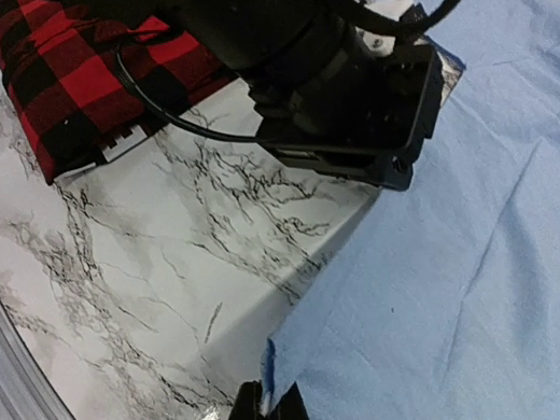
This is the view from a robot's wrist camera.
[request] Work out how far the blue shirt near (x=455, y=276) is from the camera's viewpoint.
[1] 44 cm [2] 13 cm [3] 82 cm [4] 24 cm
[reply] [4] 24 cm
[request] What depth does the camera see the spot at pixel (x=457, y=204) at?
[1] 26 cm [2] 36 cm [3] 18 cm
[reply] [1] 26 cm
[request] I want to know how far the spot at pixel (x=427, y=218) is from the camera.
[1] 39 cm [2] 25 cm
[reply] [2] 25 cm
